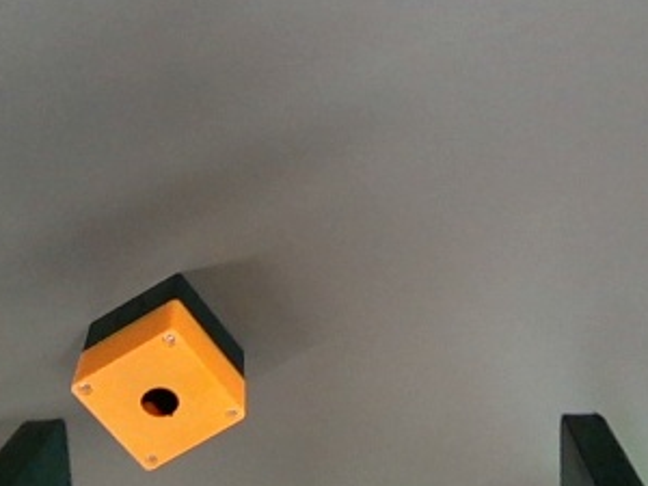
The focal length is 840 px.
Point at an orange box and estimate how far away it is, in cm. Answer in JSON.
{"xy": [160, 368], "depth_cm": 47.9}
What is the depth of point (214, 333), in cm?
52.4
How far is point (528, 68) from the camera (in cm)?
50.8
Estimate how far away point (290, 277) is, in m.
0.539
